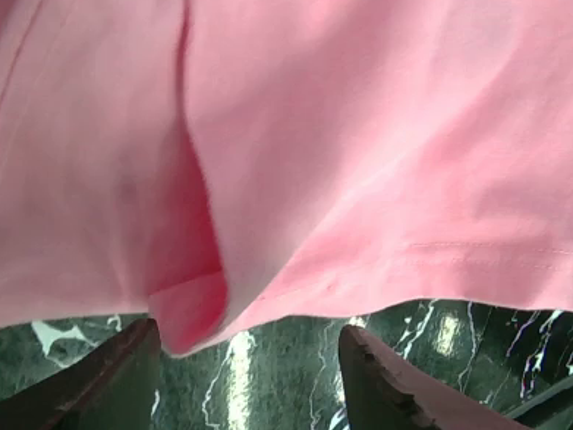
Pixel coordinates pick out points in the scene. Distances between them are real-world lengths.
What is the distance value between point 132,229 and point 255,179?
0.036 metres

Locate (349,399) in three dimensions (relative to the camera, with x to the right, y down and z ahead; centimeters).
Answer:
(1.6, 4.6, 13.9)

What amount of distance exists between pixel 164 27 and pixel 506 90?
0.403ft

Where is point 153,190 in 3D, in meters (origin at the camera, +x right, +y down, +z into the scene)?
(-0.035, -0.006, 0.150)

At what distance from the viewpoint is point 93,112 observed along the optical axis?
0.429 ft

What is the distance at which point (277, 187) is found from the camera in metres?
0.155

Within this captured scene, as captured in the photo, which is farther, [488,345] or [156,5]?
[488,345]

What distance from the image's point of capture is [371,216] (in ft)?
0.639

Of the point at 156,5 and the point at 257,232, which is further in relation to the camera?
the point at 257,232

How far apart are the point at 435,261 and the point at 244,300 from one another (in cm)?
9.8

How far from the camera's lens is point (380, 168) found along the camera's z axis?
0.176 m

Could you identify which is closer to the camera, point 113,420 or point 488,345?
point 113,420

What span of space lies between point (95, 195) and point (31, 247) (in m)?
0.020

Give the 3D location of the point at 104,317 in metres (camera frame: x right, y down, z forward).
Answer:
(-0.055, 0.031, 0.167)

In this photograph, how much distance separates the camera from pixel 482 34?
18.5 centimetres

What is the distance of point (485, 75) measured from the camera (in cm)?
19.3

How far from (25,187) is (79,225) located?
0.065 feet

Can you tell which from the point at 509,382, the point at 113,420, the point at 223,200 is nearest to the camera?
the point at 113,420

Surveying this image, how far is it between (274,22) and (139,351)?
0.086 meters

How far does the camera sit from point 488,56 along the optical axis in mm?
190

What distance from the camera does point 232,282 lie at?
0.496ft

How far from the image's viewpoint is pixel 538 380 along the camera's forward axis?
39.8 centimetres

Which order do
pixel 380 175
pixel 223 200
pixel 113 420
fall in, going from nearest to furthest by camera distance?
pixel 113 420, pixel 223 200, pixel 380 175
